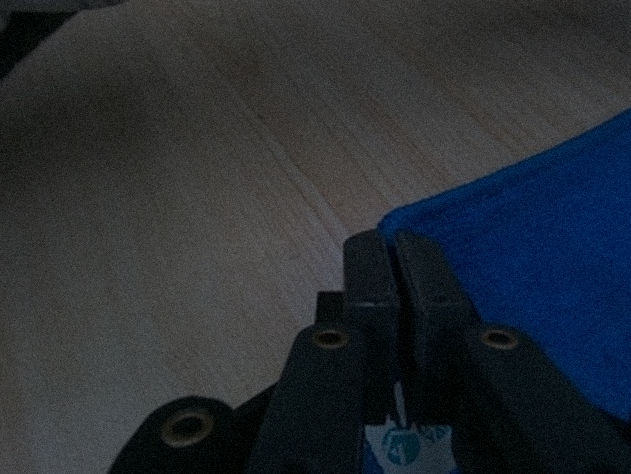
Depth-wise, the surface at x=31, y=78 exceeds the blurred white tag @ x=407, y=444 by 0.12m.
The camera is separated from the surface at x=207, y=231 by 0.16m.
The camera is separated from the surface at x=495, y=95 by 0.17m.
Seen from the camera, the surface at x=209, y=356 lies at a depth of 0.13m.
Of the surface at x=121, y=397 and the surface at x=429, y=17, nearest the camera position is the surface at x=121, y=397.
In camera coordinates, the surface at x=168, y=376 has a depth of 0.13m.
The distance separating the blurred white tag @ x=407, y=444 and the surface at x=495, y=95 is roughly 0.14m.
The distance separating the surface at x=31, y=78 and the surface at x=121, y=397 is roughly 0.16m.
